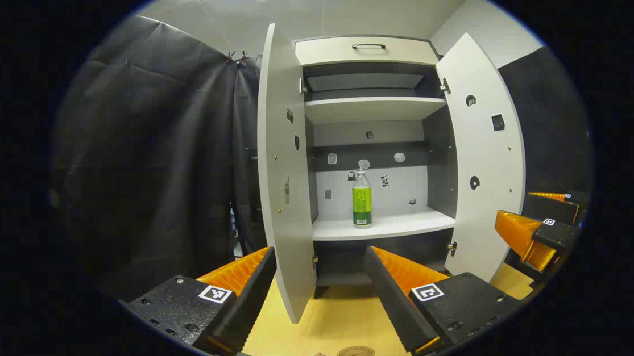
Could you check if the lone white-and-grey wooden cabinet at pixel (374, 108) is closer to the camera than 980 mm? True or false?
true
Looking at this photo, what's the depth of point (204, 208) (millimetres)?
647 mm
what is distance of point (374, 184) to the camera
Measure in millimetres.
721 mm
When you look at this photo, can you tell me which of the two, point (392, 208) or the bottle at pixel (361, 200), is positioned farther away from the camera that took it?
point (392, 208)
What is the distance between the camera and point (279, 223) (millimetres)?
281 mm
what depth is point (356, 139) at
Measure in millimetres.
720 mm
